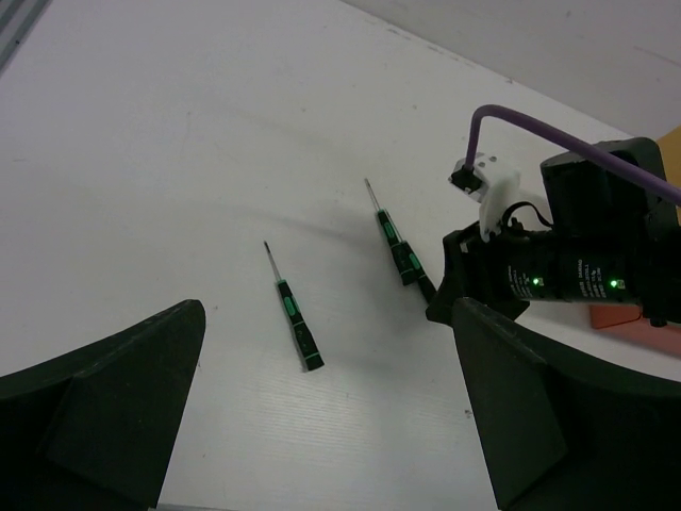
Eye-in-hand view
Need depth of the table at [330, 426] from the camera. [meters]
0.401 meters
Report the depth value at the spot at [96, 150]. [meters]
0.416 meters
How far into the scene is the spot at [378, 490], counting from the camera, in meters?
0.396 meters
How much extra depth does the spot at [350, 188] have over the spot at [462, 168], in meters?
0.161 meters
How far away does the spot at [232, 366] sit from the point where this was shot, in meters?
0.389 meters
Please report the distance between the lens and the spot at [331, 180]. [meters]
0.503 meters
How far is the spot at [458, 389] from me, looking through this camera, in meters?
0.463 meters
